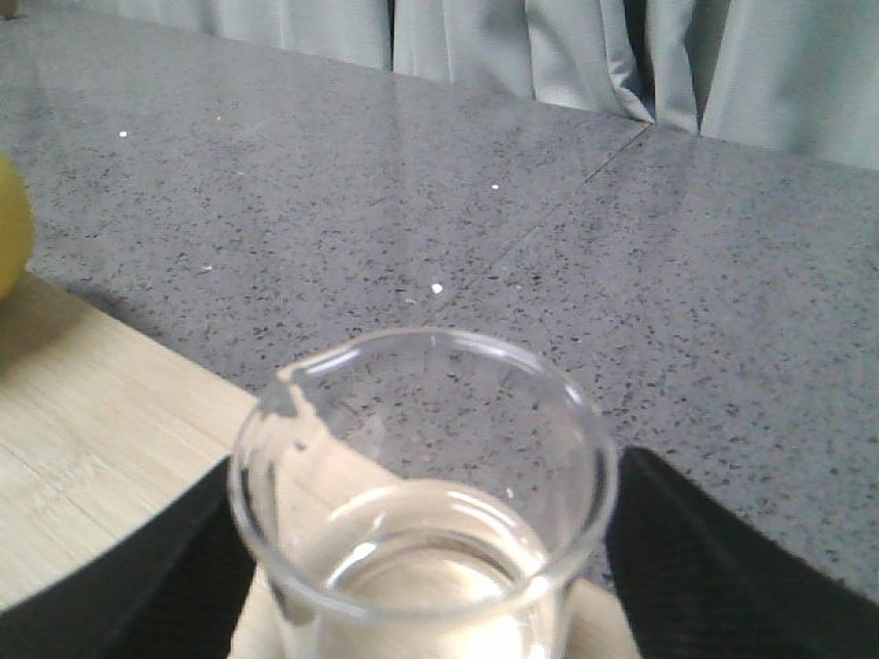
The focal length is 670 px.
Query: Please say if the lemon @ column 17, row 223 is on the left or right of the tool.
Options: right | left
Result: left
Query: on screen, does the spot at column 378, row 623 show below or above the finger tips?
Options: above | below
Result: below
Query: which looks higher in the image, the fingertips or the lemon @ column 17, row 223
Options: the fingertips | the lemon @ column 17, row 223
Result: the lemon @ column 17, row 223
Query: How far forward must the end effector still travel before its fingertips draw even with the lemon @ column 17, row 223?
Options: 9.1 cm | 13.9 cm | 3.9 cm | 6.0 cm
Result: 9.1 cm
